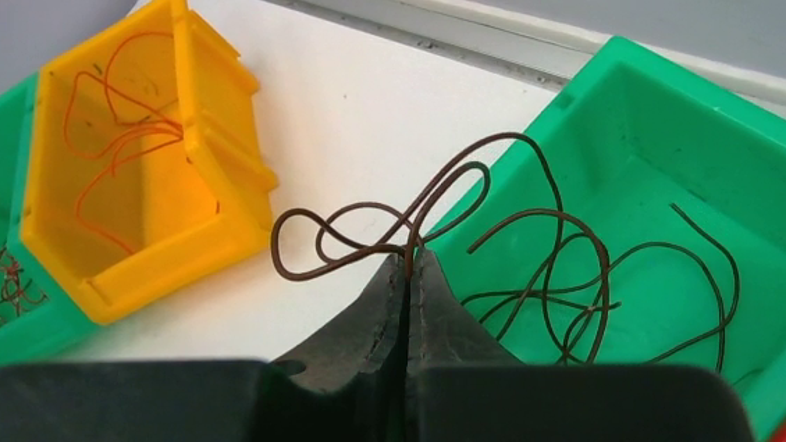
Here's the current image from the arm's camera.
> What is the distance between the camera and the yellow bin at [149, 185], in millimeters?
394 mm.
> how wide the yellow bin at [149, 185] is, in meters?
0.156 m.
